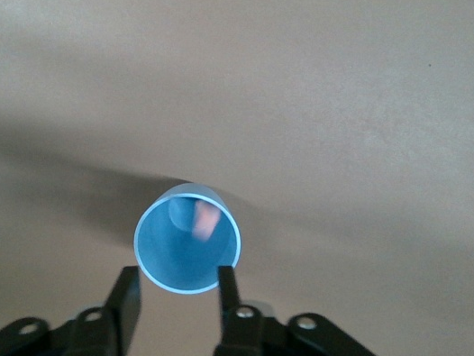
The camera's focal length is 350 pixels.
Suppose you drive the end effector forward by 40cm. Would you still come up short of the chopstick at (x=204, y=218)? no
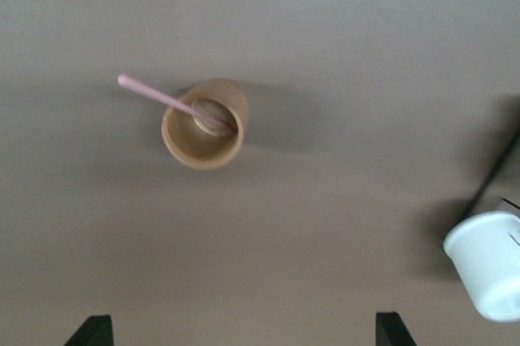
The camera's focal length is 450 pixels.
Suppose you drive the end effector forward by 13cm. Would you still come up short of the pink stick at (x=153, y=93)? yes
